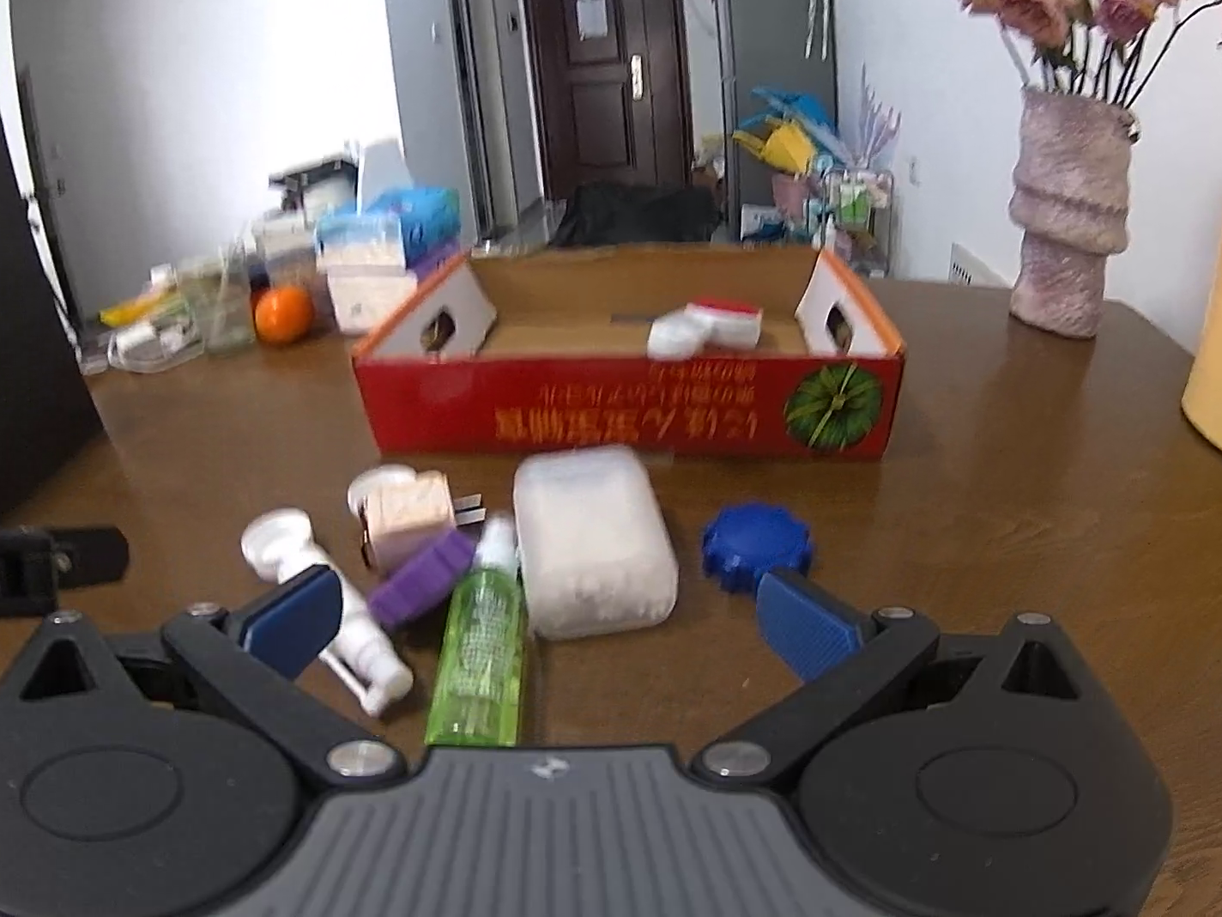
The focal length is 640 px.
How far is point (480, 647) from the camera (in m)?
0.229
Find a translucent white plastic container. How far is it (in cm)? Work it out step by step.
Pixel: (600, 570)
Edges: (521, 551), (666, 531)
Span in pixels = sqrt((666 - 521)^2 + (551 - 531)^2) = 146 px
Actual span ≈ 6.3 cm
Distance = focal length * actual span / span in pixels = 640 * 6.3 / 146 = 27.6 cm
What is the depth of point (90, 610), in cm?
29.2
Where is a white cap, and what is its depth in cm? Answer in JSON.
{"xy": [495, 550], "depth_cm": 28.1}
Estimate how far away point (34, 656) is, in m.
0.060
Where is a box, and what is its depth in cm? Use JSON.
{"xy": [438, 391], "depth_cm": 37.9}
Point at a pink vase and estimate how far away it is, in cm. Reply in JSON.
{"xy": [1067, 205], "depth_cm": 42.1}
